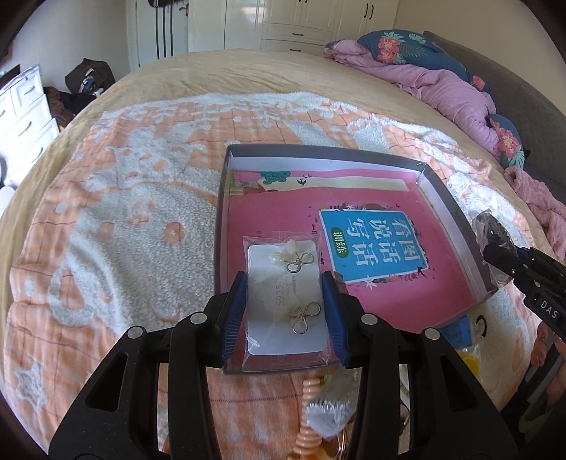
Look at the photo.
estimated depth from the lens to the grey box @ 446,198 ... 25.3 cm
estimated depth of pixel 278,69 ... 68.3 cm
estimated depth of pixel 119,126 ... 30.3 cm
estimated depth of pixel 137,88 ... 49.5 cm
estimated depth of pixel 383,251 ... 20.9 cm
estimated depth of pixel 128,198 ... 21.5 cm
